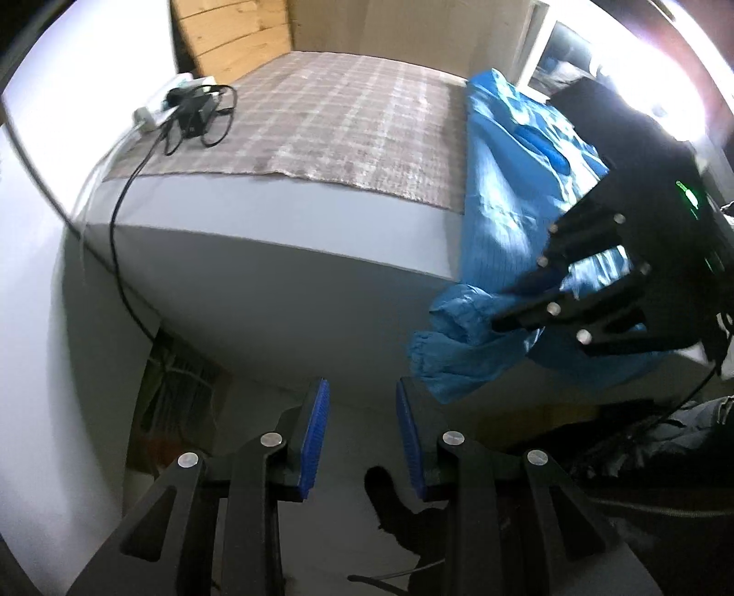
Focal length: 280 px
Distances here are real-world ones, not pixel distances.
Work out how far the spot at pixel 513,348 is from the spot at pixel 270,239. 0.204 m.
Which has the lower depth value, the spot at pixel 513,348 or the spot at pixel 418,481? The spot at pixel 418,481.
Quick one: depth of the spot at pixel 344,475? 0.782 m.
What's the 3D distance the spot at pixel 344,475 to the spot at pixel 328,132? 0.886 m.
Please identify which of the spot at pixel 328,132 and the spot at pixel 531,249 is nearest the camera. The spot at pixel 531,249.
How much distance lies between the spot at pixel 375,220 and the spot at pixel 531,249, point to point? 0.145 m.
